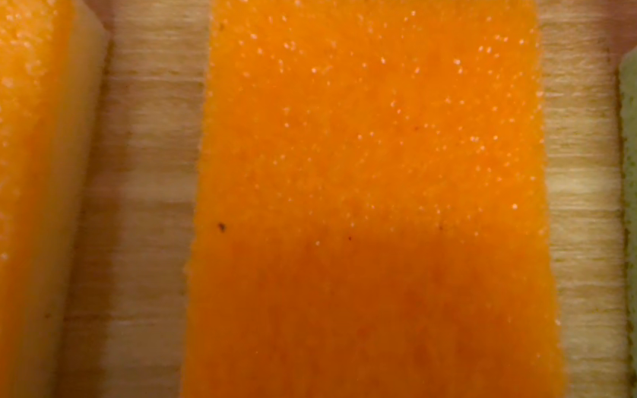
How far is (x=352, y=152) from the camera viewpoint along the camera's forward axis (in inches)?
3.84

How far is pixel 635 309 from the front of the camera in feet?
0.36

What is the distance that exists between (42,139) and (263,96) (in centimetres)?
4.0

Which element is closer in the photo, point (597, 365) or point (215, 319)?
point (215, 319)

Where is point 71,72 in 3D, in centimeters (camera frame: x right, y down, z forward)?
(-4.8, -2.4, 10.6)

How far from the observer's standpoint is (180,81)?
0.12m

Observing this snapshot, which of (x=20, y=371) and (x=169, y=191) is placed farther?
(x=169, y=191)

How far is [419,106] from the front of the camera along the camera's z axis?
0.328 feet

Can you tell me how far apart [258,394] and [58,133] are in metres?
0.06

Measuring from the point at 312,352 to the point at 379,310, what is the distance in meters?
0.01

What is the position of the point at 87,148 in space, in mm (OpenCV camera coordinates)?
(-48, -10, 115)

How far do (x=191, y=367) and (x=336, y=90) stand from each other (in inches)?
2.09

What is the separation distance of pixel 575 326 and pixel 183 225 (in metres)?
0.09

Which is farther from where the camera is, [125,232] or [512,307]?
[125,232]

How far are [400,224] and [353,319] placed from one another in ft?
0.06

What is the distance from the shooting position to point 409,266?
0.09 m

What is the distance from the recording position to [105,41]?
0.12m

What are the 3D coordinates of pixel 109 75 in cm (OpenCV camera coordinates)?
(-4.6, -2.7, 12.2)

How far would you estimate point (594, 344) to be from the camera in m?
0.11

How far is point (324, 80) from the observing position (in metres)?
0.10

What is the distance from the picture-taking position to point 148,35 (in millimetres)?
124
